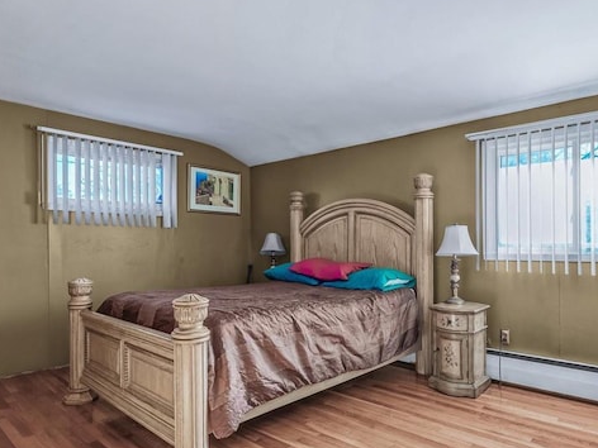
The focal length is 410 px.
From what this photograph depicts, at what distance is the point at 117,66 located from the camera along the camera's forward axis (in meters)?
2.85

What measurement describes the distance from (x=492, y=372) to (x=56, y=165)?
4100 millimetres

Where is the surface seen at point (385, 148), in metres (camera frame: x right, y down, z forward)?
(0.86, -0.73, 4.10)

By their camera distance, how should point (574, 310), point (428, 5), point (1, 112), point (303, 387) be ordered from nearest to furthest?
point (428, 5) → point (303, 387) → point (574, 310) → point (1, 112)

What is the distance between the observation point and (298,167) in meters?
4.89

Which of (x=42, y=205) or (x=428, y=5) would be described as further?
(x=42, y=205)

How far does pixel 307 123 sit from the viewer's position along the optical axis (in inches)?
156

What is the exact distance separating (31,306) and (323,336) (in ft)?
8.74

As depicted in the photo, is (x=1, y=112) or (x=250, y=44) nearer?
(x=250, y=44)

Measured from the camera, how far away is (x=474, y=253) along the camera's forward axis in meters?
3.09

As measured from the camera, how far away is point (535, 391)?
2.98 meters

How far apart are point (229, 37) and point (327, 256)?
8.04 ft

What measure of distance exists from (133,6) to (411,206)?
2665 mm

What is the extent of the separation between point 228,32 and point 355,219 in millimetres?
2232

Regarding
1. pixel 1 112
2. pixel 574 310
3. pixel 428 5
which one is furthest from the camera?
pixel 1 112

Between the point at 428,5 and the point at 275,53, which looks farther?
the point at 275,53

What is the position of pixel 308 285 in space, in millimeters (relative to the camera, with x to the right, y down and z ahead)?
(90, 563, 3731)

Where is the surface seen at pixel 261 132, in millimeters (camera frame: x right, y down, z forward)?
(-375, -927, 4312)

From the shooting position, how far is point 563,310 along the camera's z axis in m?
2.96

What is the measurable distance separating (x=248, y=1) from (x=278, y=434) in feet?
7.63

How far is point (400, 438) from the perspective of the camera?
228 centimetres

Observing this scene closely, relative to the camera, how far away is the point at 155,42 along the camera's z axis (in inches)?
98.5

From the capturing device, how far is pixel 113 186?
13.3 feet
